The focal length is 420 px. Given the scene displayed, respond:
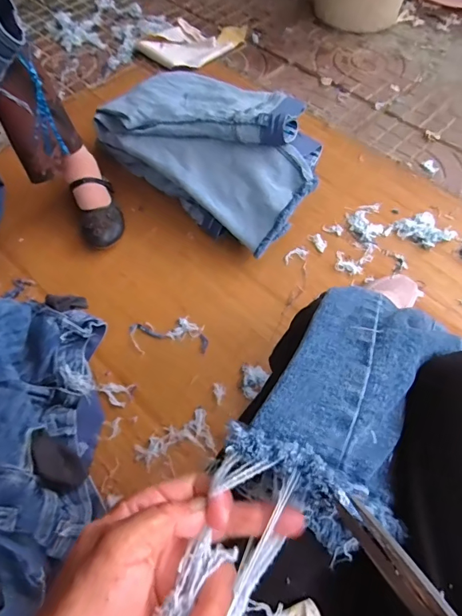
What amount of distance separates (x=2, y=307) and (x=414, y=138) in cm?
100.6

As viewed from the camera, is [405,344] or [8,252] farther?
[8,252]

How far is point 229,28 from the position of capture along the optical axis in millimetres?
1371

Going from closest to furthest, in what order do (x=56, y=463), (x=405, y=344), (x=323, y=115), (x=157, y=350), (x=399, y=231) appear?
1. (x=405, y=344)
2. (x=56, y=463)
3. (x=157, y=350)
4. (x=399, y=231)
5. (x=323, y=115)

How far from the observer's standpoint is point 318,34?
1.342m

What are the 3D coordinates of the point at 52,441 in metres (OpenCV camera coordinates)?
(-0.265, 0.198, 0.623)

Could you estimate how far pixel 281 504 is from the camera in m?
0.220

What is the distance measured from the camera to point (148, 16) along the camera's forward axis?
1410 millimetres

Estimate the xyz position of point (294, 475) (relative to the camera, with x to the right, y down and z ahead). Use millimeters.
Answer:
(34, 90, 226)

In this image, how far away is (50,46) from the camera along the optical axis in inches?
54.44

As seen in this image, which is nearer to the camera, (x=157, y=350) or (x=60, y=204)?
(x=157, y=350)

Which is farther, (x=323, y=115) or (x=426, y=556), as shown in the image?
(x=323, y=115)

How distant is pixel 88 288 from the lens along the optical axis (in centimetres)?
82.7

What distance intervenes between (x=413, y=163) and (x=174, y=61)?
2.481 ft

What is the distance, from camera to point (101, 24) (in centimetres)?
142.8

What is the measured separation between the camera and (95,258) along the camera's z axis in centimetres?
86.3

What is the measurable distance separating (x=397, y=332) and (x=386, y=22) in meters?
1.457

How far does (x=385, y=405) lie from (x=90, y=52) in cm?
148.1

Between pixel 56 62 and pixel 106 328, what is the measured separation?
1035 millimetres

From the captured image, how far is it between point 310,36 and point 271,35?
4.93 inches

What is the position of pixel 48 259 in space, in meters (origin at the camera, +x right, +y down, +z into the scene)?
(-0.377, -0.100, 0.869)

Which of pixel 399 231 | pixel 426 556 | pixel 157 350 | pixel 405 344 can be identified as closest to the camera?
pixel 426 556

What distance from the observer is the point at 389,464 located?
28.5cm
